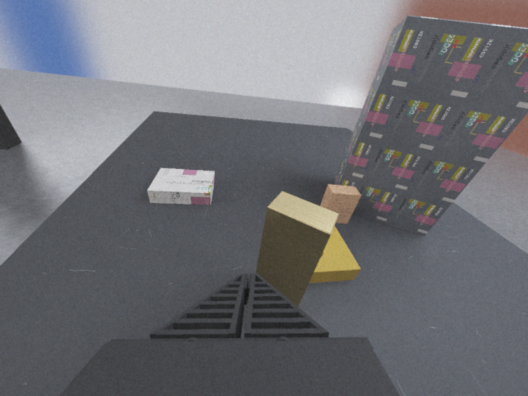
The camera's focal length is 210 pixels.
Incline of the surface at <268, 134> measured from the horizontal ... 0°
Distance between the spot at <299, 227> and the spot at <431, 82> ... 24.2 cm
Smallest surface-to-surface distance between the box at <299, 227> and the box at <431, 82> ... 18.3 cm
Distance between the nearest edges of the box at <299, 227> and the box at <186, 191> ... 14.3 cm
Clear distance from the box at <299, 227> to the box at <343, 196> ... 13.3 cm
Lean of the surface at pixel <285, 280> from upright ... 0°
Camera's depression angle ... 36°
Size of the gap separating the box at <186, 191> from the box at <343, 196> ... 17.6 cm
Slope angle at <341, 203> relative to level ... 90°
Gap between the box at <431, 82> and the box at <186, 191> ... 20.4 cm
